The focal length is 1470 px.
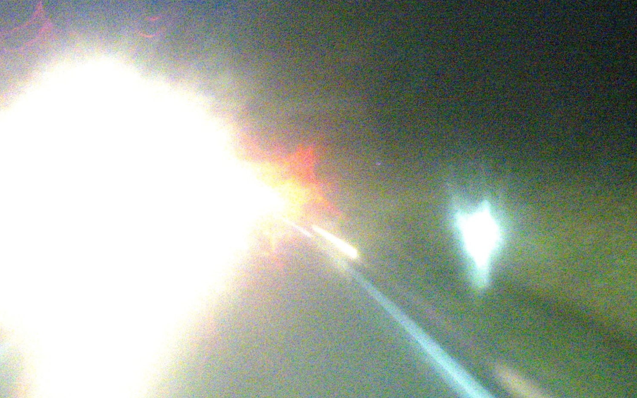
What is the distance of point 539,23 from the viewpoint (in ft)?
103

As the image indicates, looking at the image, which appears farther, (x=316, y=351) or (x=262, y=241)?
(x=262, y=241)

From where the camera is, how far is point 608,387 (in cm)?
929

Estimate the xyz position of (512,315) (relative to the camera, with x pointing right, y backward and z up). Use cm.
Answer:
(170, -1292, -101)

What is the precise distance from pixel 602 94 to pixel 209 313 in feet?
46.7

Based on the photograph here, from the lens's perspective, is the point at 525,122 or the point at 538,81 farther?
the point at 525,122

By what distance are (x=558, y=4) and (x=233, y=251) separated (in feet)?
36.9

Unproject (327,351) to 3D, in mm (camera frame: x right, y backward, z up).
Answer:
(68, -11748, -1210)

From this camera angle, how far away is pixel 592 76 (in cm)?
3081

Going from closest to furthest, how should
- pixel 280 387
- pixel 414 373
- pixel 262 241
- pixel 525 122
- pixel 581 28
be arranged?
pixel 280 387, pixel 414 373, pixel 262 241, pixel 581 28, pixel 525 122

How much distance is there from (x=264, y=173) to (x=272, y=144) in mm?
493

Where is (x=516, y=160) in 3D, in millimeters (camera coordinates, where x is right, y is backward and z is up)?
(4715, -35051, 917)

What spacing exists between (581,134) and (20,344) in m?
17.0

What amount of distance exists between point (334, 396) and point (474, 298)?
5521mm

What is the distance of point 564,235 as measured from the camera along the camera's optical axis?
63.2ft

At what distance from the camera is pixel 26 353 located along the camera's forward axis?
11.5 metres

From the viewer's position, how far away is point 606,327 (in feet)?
42.9

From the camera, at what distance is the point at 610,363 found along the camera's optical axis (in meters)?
10.3

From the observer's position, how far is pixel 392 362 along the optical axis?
1126 cm

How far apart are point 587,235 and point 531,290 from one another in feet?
7.64

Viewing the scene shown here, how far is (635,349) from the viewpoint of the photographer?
1168 centimetres

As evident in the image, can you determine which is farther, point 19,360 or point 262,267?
point 262,267

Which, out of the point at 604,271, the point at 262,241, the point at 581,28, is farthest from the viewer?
the point at 581,28
